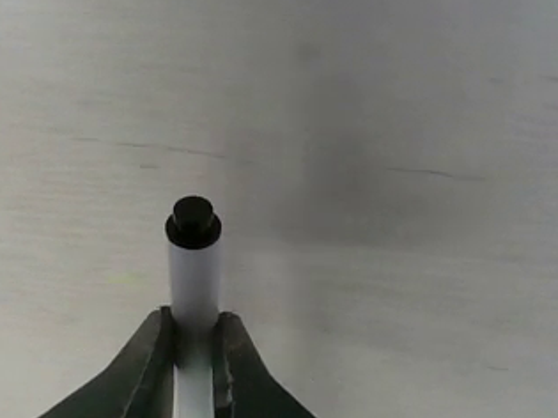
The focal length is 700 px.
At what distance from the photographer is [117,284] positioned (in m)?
0.186

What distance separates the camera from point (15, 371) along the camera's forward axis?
0.238 meters

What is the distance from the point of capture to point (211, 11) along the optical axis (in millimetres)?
124

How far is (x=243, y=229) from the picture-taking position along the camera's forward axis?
15.9 cm

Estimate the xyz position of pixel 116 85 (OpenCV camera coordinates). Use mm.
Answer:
(-33, -25, 141)

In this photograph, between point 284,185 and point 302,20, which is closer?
point 302,20

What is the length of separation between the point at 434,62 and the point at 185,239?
0.052 m

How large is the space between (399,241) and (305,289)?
0.095ft

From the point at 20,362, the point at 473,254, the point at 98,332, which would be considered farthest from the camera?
the point at 20,362

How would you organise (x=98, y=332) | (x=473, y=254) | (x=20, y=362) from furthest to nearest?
(x=20, y=362), (x=98, y=332), (x=473, y=254)

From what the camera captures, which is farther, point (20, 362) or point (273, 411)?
point (20, 362)

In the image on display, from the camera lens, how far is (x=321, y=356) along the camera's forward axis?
0.603 ft

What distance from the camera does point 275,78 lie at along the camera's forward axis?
130mm

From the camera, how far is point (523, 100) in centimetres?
12.1

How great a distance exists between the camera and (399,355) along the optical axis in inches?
6.87

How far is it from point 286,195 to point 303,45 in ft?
0.117

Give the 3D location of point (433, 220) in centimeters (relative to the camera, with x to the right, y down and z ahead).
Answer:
(3.1, 0.2, 14.3)

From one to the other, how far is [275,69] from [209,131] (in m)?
0.021

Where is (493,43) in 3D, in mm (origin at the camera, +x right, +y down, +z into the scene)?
(34, -26, 115)

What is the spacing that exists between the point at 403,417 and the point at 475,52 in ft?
0.367

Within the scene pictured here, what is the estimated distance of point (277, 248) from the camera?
160 mm

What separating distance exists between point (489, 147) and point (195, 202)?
2.12 inches
